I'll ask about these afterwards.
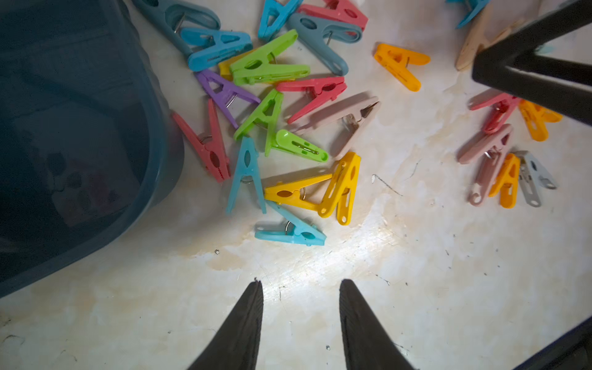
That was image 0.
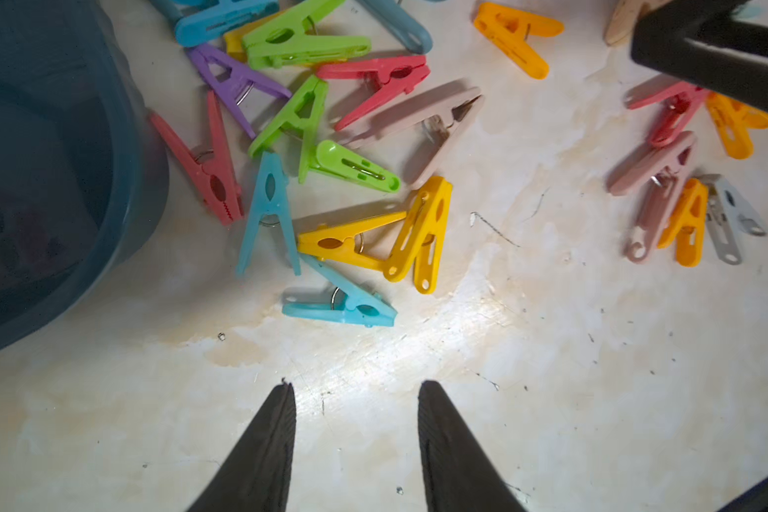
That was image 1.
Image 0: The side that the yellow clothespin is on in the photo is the right.
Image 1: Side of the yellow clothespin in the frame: right.
